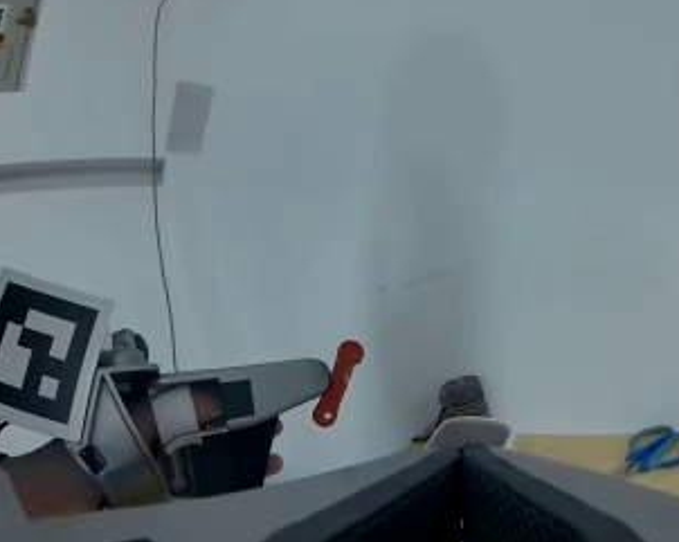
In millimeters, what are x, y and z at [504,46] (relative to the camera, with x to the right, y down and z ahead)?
(181, -282, 340)

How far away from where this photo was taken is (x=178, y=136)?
948mm

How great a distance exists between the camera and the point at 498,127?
0.36 metres

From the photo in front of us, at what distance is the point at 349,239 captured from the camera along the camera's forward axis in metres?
0.57

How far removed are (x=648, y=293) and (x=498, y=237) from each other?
0.624ft

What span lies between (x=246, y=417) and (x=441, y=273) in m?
0.33

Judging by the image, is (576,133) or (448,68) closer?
(576,133)

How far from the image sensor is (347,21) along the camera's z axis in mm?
528

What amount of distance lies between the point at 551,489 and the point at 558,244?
33.8 centimetres

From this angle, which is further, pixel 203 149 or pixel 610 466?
pixel 203 149

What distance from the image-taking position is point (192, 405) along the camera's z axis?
0.589ft

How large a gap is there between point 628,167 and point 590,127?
0.06m

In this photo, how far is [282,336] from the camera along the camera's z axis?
77.7 centimetres

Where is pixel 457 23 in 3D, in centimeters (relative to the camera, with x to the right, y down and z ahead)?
(13.3, -33.6, 38.2)

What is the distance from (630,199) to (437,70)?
304 mm

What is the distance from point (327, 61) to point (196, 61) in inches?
22.46

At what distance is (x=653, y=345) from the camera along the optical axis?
0.834ft

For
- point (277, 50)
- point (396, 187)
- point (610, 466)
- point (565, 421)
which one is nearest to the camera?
point (610, 466)

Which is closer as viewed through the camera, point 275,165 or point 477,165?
point 477,165

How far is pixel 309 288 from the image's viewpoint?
676 millimetres

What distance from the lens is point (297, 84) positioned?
0.64 m

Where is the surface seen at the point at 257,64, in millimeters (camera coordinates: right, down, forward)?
(-209, -458, 743)

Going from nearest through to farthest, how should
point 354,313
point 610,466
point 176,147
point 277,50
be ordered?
point 610,466, point 354,313, point 277,50, point 176,147
